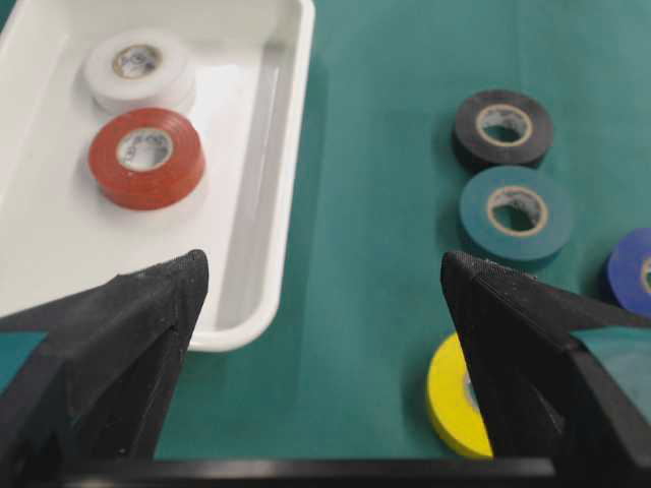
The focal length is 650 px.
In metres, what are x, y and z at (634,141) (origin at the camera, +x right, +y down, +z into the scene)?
(0.221, -0.067, 0.449)

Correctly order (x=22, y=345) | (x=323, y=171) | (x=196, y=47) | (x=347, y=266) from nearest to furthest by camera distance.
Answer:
(x=22, y=345) → (x=347, y=266) → (x=323, y=171) → (x=196, y=47)

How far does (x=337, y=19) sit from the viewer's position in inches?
20.36

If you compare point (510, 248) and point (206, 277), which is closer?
point (206, 277)

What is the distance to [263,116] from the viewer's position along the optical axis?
466 millimetres

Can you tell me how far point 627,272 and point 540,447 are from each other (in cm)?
29.1

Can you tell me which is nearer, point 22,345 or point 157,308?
point 22,345

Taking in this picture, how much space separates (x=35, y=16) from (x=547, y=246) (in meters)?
0.395

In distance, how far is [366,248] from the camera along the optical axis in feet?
1.338

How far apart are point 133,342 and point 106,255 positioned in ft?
1.013

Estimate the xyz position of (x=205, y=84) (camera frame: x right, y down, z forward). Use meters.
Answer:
(-0.083, -0.115, 0.483)

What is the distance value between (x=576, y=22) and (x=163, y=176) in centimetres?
34.5

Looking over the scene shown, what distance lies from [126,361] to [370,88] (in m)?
0.395

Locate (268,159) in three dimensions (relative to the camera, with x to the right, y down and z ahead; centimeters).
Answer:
(-3.3, -5.4, 43.8)

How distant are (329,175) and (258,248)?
0.263 feet

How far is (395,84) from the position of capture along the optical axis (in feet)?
1.574

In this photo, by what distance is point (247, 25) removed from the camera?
496 millimetres

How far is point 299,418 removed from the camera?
0.353 metres

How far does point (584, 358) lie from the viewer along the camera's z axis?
3.71 inches

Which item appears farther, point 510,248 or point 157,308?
point 510,248

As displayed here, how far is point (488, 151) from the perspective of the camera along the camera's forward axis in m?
0.424

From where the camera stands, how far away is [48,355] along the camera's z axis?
94mm

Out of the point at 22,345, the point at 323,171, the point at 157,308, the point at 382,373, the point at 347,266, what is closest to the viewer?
the point at 22,345
